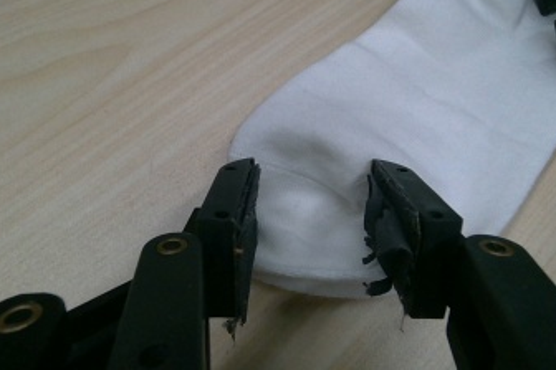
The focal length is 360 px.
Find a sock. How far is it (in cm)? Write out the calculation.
Location: (429, 104)
Opposite edges: (348, 43), (501, 230)
Apparent size = √((501 - 348)² + (230 - 43)²) = 242 px
Real size ≈ 8.2 cm
Distance = focal length · real size / apparent size = 360 · 8.2 / 242 = 12.2 cm
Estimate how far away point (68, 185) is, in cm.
11.2
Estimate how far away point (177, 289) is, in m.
0.06
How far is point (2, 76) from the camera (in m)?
0.13
